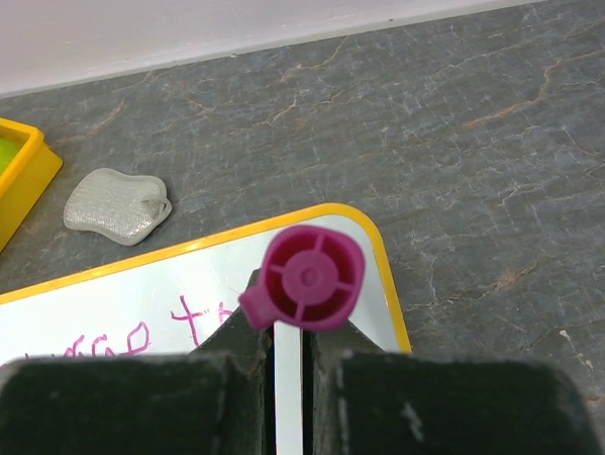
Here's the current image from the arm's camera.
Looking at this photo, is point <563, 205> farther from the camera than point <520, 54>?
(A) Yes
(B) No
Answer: B
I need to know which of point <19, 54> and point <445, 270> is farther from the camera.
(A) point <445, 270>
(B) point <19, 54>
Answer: B
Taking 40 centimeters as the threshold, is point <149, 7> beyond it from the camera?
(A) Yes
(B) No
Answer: A
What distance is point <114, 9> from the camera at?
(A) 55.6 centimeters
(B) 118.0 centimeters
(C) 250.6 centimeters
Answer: A
